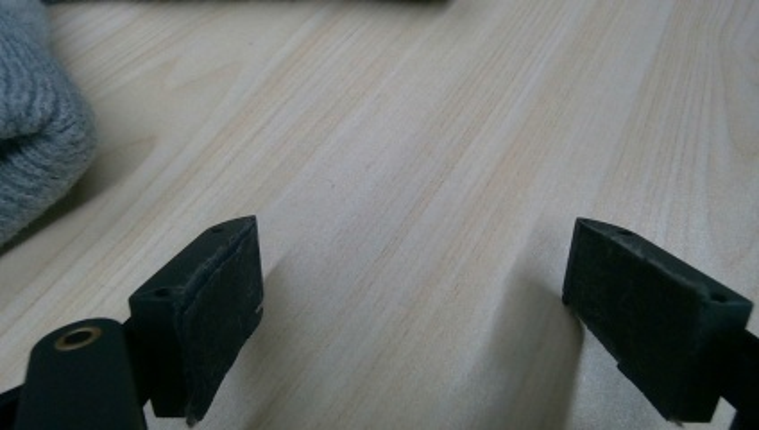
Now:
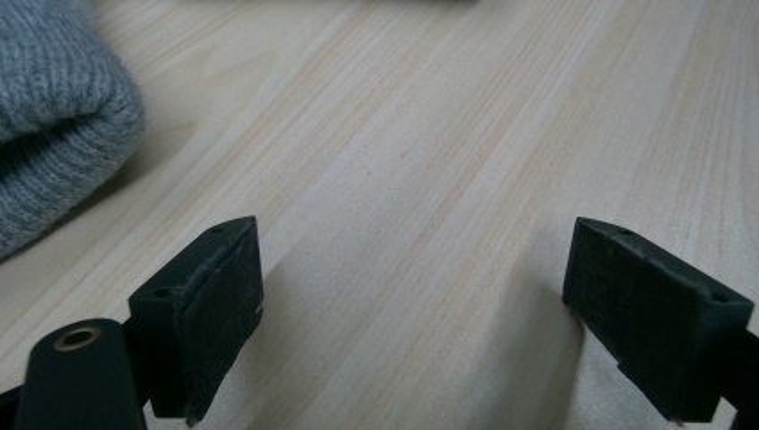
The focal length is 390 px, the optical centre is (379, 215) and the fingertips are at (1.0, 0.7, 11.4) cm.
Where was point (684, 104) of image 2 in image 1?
[651, 110]
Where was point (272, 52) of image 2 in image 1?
[238, 63]
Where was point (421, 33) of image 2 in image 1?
[389, 40]
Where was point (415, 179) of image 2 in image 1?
[379, 192]
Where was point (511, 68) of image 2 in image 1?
[479, 76]
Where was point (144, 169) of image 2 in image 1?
[100, 187]
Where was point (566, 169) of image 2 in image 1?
[533, 178]
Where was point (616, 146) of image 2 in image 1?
[583, 153]
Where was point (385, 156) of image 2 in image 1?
[350, 168]
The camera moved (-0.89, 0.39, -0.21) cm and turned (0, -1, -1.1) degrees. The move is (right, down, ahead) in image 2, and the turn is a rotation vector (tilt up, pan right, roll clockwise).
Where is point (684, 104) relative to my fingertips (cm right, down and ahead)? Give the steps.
In image 1: (651, 110)
Lens distortion: small
With the camera's turn undone = (651, 110) rotated by (0, 1, 1.1) degrees = (663, 114)
Parallax in x = 663 - 684 = -21 px
Pixels from centre = 663 - 379 = 284 px
Depth = (focal length * move right - pixels from centre * move ahead) / parallax = (390 * (-0.89) - 284 * (-0.21)) / (-21) = (-347.1 - (-59.64)) / (-21) = -287.46 / (-21) = 13.7 cm
Right of the camera = (x - centre x) * depth / focal length = (684 - 379) * 13.7 / 390 = 10.7 cm
Down from the camera = (y - centre y) * depth / focal length = (104 - 215) * 13.7 / 390 = -3.9 cm
Offset = (right, down, depth) - fingertips = (10.7, -3.9, 13.7) - (1.0, 0.7, 11.4) = (9.7, -4.6, 2.3) cm
Would closing now pinch that exact spot? no
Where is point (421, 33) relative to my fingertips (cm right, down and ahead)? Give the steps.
In image 1: (389, 40)
Lens distortion: small
With the camera's turn undone = (389, 40) rotated by (0, 1, 1.1) degrees = (399, 40)
Parallax in x = 399 - 421 = -22 px
Pixels from centre = 399 - 379 = 20 px
Depth = (focal length * move right - pixels from centre * move ahead) / parallax = (390 * (-0.89) - 20 * (-0.21)) / (-22) = (-347.1 - (-4.2)) / (-22) = -342.9 / (-22) = 15.6 cm
Right of the camera = (x - centre x) * depth / focal length = (421 - 379) * 15.6 / 390 = 1.7 cm
Down from the camera = (y - centre y) * depth / focal length = (33 - 215) * 15.6 / 390 = -7.3 cm
Offset = (right, down, depth) - fingertips = (1.7, -7.3, 15.6) - (1.0, 0.7, 11.4) = (0.7, -8.0, 4.2) cm
Would closing now pinch that exact spot? no
